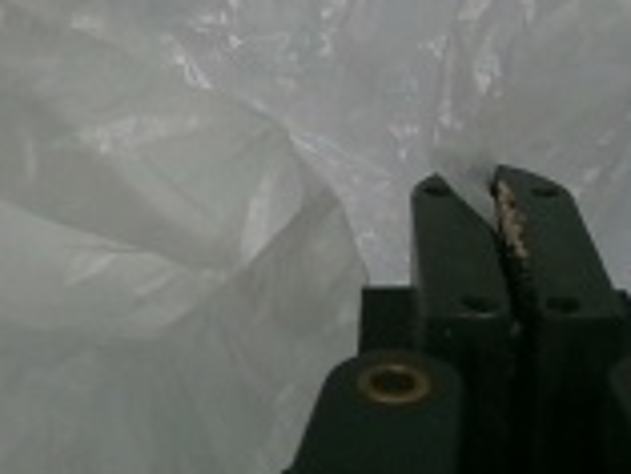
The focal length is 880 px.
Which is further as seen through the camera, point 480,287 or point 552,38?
point 552,38

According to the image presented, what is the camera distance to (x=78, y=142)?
131 millimetres

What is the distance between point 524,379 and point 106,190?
0.072 metres

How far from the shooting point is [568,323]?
0.073 metres

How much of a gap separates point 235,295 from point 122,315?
15 mm

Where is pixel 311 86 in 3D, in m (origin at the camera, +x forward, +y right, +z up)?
(0.132, 0.000, 0.023)

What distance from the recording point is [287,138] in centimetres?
12.7

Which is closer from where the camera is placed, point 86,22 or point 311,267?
point 311,267

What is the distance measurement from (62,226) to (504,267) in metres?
0.066

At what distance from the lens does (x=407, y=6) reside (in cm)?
13.4

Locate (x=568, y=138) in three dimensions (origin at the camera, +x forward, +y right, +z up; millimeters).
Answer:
(112, 33, 13)

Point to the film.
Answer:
(50, 106)

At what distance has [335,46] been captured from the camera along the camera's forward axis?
0.135 metres

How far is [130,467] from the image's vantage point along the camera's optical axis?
10.0 centimetres

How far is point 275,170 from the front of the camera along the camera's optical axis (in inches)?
4.76

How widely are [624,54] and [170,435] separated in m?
0.076

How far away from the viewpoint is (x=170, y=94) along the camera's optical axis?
0.135 meters

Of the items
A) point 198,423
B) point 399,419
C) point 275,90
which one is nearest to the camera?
point 399,419
